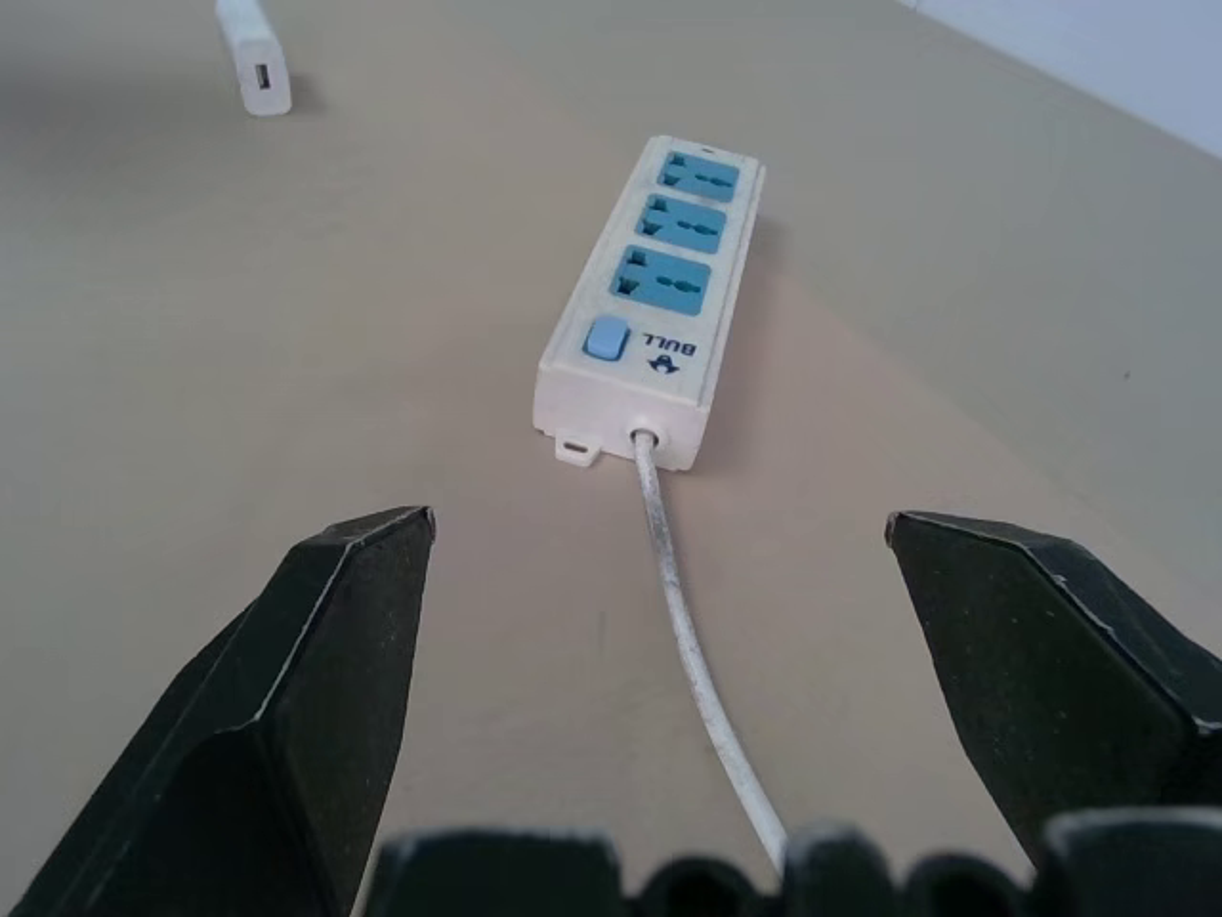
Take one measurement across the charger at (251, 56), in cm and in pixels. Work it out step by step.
True span ≈ 2.4 cm
Opposite edges: (234, 62), (282, 47)
Span in pixels = √((282 − 234)² + (62 − 47)²) = 50 px
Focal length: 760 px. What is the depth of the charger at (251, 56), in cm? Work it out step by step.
Depth = focal length × true span ÷ span in pixels = 760 × 2.4 ÷ 50 = 36.5 cm
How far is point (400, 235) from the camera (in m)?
0.349
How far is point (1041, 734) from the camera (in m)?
0.072
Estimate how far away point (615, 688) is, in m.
0.222
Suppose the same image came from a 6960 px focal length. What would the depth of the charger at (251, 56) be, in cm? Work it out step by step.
Depth = focal length × true span ÷ span in pixels = 6960 × 2.4 ÷ 50 = 334.1 cm
